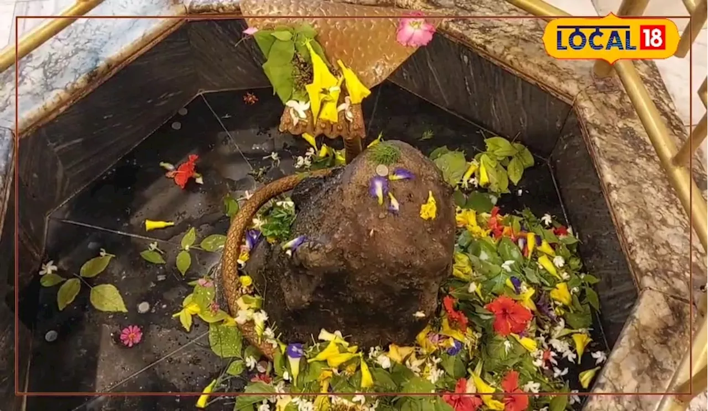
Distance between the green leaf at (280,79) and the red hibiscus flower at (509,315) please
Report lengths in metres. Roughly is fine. Roughly 0.7 meters.
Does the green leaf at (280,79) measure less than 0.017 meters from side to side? No.
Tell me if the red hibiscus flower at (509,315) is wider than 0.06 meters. Yes.
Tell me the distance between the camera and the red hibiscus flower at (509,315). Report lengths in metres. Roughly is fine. It's roughly 2.2 meters from the lens.
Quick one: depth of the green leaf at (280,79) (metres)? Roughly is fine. Estimated at 1.9 meters.
